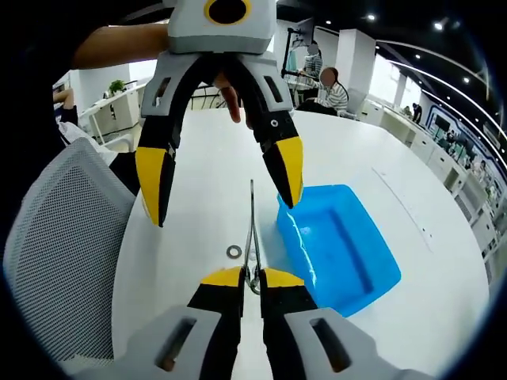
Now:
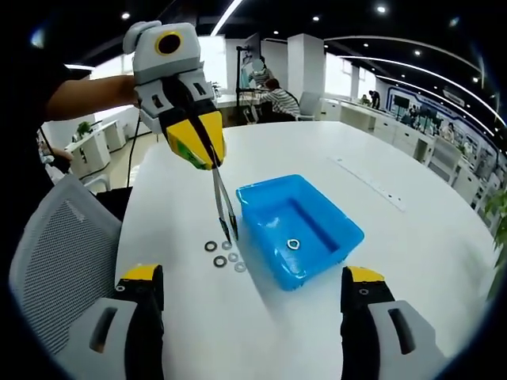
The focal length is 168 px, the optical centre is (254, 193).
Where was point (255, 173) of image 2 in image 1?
hidden
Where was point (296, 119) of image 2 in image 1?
[338, 114]
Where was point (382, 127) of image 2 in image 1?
[420, 144]
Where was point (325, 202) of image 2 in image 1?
[373, 229]
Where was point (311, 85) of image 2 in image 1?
[357, 83]
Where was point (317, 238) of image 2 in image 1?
[351, 265]
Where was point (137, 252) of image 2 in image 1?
[146, 239]
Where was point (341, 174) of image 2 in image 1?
[383, 191]
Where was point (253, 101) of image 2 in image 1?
[297, 86]
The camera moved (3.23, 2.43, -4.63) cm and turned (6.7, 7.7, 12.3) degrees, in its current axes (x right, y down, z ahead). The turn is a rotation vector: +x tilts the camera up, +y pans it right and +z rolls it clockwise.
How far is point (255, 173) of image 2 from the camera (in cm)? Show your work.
Same point in image 1: hidden, so can't triangulate
Estimated depth ≈ 40.2 cm
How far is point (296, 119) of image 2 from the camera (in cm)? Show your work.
Same point in image 1: (338, 114)
Lens distortion: too large to triangulate
Estimated depth ≈ 196.9 cm
